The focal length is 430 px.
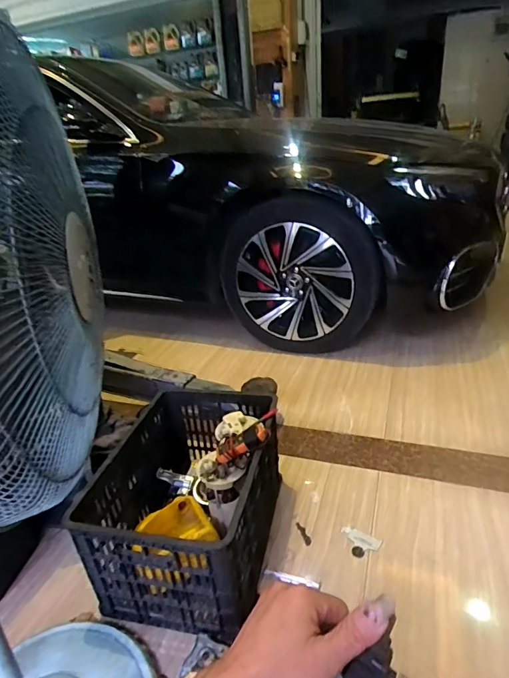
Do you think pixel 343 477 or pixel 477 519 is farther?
pixel 343 477

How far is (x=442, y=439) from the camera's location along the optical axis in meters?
1.34

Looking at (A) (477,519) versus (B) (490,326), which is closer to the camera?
(A) (477,519)

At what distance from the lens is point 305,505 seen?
1.15 m

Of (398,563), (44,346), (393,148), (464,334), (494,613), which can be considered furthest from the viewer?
(393,148)

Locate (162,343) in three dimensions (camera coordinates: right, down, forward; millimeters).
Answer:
(-464, 25, 2158)

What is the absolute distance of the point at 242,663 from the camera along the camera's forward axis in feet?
1.07

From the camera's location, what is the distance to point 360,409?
5.004 ft

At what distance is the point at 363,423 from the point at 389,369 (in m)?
0.39

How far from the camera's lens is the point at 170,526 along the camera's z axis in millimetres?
1059

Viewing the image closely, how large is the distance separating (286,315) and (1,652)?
4.956 ft

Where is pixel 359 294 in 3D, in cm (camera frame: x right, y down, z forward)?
(43.2, -18.2, 176.7)

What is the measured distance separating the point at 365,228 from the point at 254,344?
786 mm

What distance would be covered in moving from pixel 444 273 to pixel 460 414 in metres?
0.54

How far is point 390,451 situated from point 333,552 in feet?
1.36

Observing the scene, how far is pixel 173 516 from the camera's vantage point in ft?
3.51

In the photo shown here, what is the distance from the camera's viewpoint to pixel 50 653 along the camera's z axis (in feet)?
2.63

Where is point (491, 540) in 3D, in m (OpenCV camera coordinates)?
(0.548, 0.467, 0.995)

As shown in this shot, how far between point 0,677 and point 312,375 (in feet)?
4.45

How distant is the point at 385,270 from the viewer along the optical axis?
5.696ft

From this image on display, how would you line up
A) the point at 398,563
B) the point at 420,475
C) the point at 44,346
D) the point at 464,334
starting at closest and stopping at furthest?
the point at 44,346
the point at 398,563
the point at 420,475
the point at 464,334

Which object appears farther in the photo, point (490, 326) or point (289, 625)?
point (490, 326)

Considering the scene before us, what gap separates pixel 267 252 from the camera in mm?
1822
